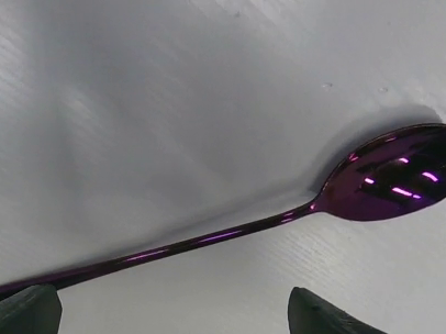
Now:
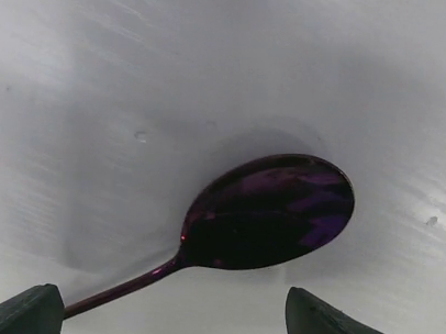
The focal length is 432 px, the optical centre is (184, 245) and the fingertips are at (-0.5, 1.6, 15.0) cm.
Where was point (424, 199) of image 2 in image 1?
out of view
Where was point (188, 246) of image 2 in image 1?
[327, 193]
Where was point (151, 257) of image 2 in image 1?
[279, 202]
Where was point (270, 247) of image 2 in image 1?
[391, 203]
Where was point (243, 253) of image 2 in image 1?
[371, 205]
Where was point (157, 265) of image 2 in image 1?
[290, 208]
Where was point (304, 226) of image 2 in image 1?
[423, 187]
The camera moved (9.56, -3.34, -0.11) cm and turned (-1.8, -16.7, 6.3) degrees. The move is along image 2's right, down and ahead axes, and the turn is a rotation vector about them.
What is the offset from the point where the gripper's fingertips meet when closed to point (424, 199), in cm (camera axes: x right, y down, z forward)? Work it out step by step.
In image 1: out of view, so can't triangulate
Depth ~ 13.2 cm
Right of the camera = (x - centre x) * depth / focal length = (424 - 184) * 13.2 / 432 = 7.3 cm
Down from the camera = (y - centre y) * depth / focal length = (199 - 245) * 13.2 / 432 = -1.4 cm
Offset = (right, down, depth) - fingertips = (7.3, -1.4, 13.2) - (-0.5, 1.6, 15.0) = (7.8, -3.0, -1.8) cm
Between the fingers? no
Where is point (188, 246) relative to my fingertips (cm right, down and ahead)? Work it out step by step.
In image 1: (327, 193)
Lens distortion: small
With the camera's turn undone = (327, 193) rotated by (1.8, 16.7, -6.3) degrees = (479, 144)
Parallax in x = 479 - 188 = 291 px
Pixels from centre = 479 - 184 = 295 px
Depth = (focal length * move right - pixels from centre * move ahead) / parallax = (432 * 9.56 - 295 * (-0.11)) / 291 = (4129.92 - (-32.45)) / 291 = 4162.37 / 291 = 14.3 cm
Right of the camera = (x - centre x) * depth / focal length = (188 - 184) * 14.3 / 432 = 0.1 cm
Down from the camera = (y - centre y) * depth / focal length = (246 - 245) * 14.3 / 432 = 0.0 cm
Offset = (right, down, depth) - fingertips = (0.1, 0.0, 14.3) - (-0.5, 1.6, 15.0) = (0.6, -1.6, -0.7) cm
Between the fingers? maybe
